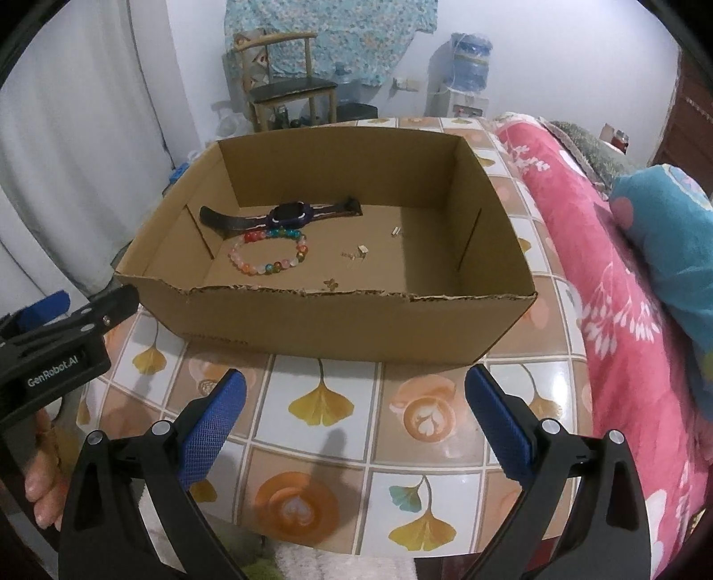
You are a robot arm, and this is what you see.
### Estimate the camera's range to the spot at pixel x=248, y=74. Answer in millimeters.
1077 mm

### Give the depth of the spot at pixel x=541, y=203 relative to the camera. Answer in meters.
0.340 m

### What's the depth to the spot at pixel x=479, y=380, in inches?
3.6 in

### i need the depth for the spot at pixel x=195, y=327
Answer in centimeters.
19.1 cm

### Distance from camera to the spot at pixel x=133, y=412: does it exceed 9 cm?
yes

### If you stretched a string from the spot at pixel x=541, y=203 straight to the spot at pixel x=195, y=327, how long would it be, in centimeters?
47.7 cm

